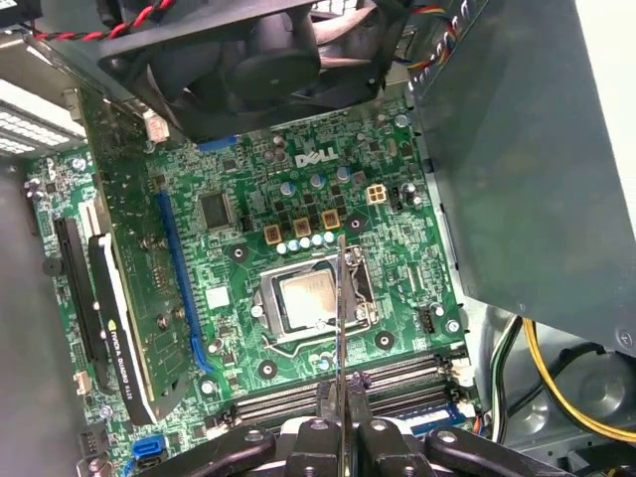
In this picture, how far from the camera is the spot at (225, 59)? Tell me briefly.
The spot at (225, 59) lies at roughly 0.138 m from the camera.
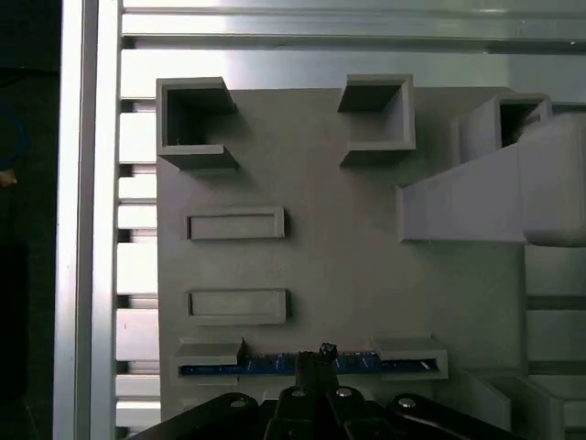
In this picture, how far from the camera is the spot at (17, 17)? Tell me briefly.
The spot at (17, 17) lies at roughly 1.037 m from the camera.
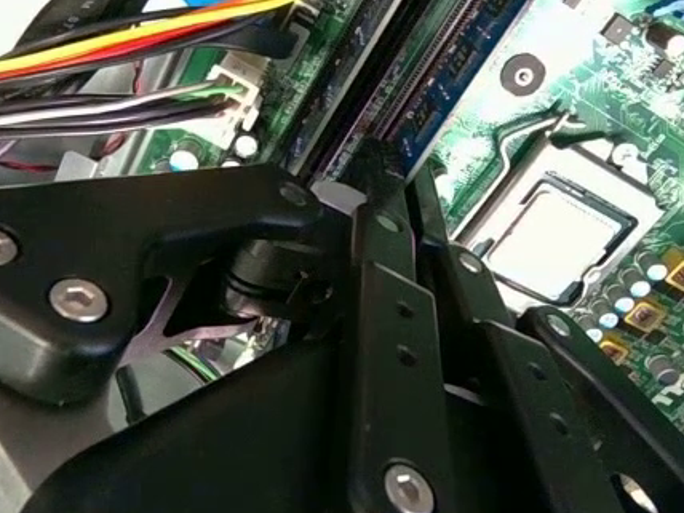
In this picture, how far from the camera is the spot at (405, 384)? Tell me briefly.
The spot at (405, 384) lies at roughly 0.082 m from the camera.
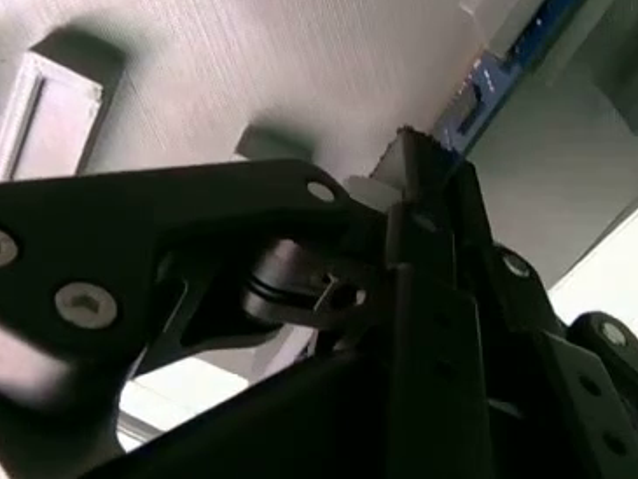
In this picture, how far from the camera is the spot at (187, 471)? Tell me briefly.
The spot at (187, 471) lies at roughly 0.067 m from the camera.
